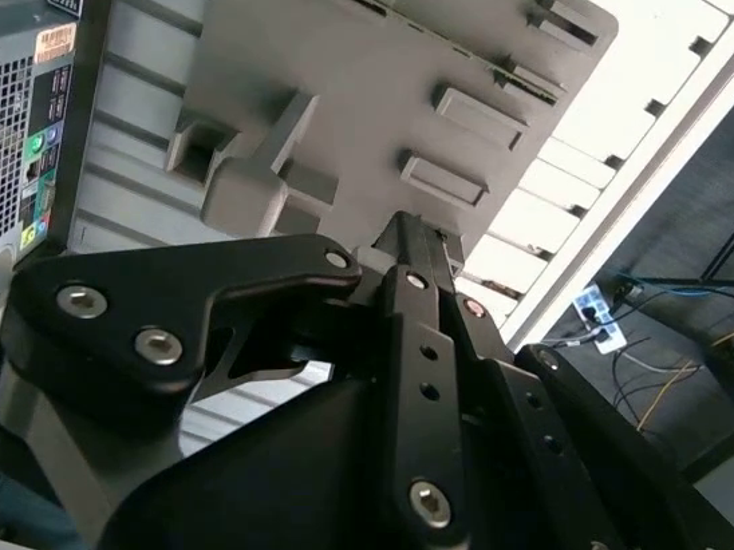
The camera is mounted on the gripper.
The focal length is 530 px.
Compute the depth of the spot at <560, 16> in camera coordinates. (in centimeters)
Depth: 27.9 centimeters.
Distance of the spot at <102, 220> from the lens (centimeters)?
The camera is 38.8 centimeters from the spot at <102, 220>.
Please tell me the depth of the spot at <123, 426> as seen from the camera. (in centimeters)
It's 7.2 centimeters away.
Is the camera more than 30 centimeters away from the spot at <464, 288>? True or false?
true
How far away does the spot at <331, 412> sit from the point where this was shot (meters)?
I'd estimate 0.083 meters.
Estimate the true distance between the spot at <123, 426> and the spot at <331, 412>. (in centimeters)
Best guess: 3.0 centimeters.
